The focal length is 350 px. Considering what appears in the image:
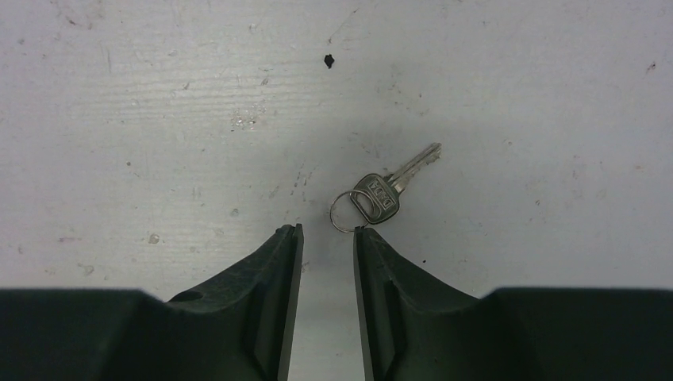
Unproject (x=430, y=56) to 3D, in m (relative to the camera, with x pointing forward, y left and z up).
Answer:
(0.170, -0.048, 0.066)

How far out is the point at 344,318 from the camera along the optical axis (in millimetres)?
190

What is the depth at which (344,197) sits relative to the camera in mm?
178

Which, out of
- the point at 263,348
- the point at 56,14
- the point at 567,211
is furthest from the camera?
the point at 567,211

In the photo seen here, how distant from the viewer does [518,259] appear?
193 mm

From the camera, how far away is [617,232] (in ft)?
0.640

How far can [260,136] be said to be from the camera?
0.169 metres

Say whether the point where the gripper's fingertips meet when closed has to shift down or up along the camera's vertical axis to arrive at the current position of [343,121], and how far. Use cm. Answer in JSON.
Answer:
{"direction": "up", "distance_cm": 5.2}

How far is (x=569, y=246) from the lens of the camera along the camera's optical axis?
0.194 meters

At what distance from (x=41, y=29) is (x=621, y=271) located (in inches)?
12.87

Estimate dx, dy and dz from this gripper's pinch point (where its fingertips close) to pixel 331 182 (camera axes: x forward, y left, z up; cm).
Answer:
(2.7, -0.2, 2.2)

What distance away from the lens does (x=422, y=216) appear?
0.602ft

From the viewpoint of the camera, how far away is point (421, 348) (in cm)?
5.5

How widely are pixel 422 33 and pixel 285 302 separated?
14.0 centimetres

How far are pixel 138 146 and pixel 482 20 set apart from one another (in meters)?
0.179

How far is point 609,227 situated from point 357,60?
0.171m

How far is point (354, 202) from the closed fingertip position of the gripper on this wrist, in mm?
34

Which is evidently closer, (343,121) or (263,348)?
(263,348)

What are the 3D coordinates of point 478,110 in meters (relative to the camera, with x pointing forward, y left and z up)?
(0.176, -0.074, 0.041)

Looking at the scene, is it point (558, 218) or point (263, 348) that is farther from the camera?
point (558, 218)

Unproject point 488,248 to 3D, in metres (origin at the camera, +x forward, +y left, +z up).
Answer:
(0.190, -0.085, -0.032)

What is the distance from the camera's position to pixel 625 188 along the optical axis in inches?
7.51

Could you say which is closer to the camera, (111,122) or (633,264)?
(111,122)

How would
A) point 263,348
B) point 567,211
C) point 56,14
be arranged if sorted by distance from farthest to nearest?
1. point 567,211
2. point 56,14
3. point 263,348

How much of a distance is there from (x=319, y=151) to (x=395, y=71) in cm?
5.4

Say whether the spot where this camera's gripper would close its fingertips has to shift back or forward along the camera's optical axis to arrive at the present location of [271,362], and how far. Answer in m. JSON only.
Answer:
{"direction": "back", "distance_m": 0.067}

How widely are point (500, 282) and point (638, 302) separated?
0.176 m
